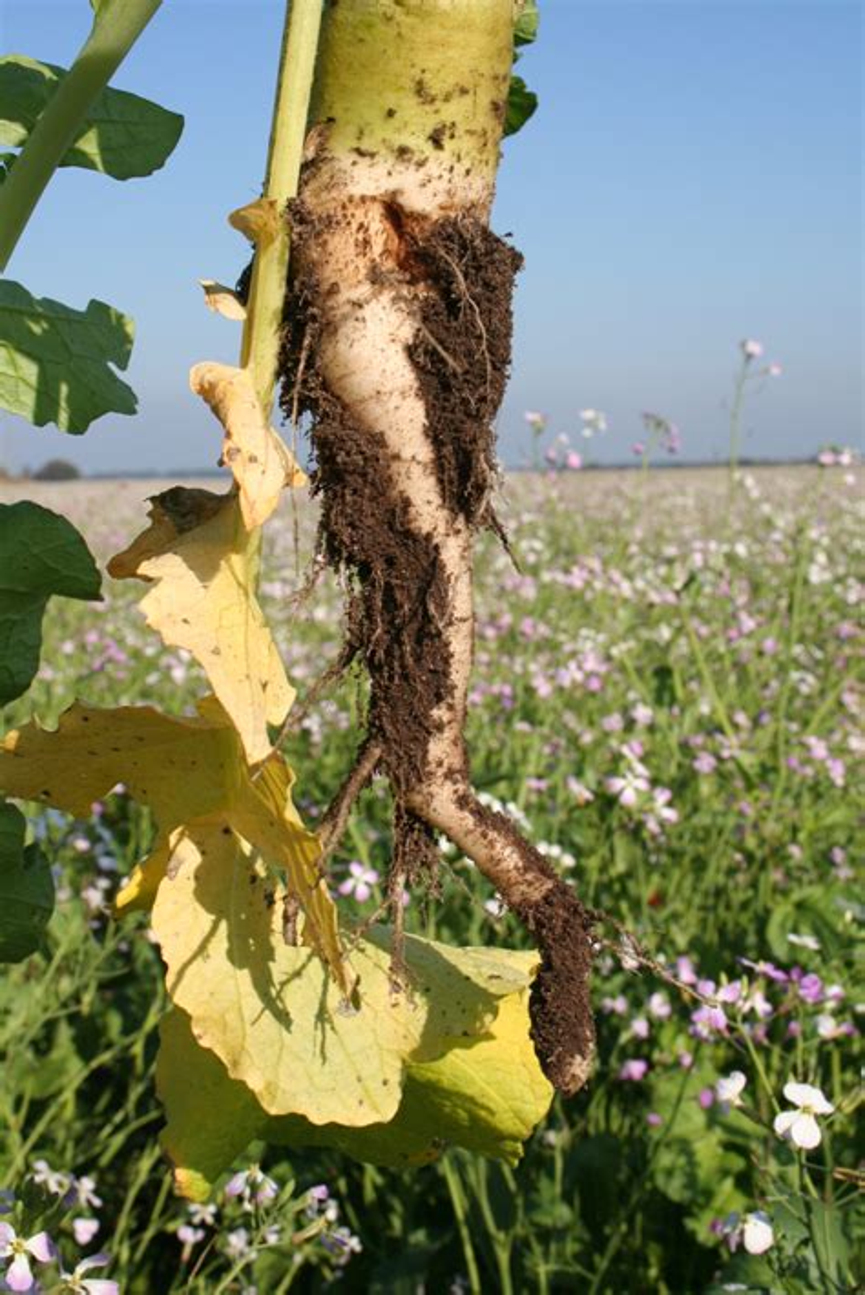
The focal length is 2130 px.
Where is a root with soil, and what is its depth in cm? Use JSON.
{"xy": [413, 537], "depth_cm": 59.9}
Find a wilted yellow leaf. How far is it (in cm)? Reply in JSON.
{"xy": [420, 1128], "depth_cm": 60.0}
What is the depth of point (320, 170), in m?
0.55
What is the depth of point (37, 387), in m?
0.61
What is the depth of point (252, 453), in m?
0.48
